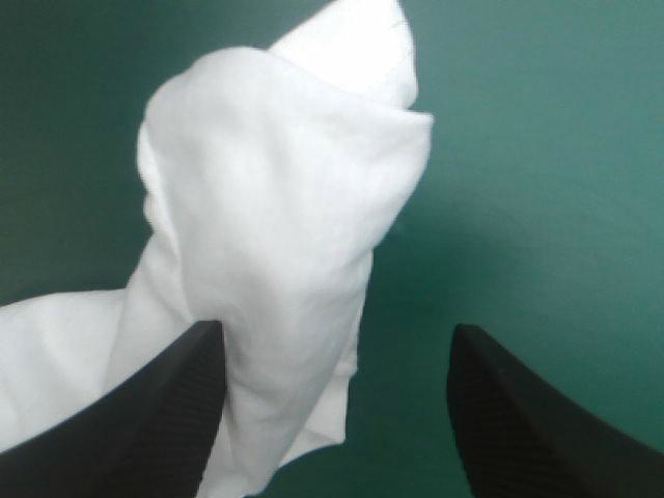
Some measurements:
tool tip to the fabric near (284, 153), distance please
5.1 centimetres
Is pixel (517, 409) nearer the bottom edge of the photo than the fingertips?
yes
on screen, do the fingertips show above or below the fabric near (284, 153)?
below
